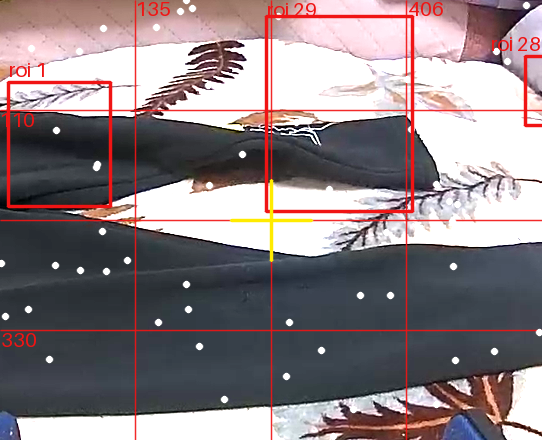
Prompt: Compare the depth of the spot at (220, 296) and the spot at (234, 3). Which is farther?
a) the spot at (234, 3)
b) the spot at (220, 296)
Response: a

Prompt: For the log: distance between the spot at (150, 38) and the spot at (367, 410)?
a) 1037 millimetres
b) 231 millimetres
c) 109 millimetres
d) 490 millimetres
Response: d

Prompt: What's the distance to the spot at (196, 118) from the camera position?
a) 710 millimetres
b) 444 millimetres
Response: b

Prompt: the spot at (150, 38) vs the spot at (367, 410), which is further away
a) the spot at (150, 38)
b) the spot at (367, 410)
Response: a

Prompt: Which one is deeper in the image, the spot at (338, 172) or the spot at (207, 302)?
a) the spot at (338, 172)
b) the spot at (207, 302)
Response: a

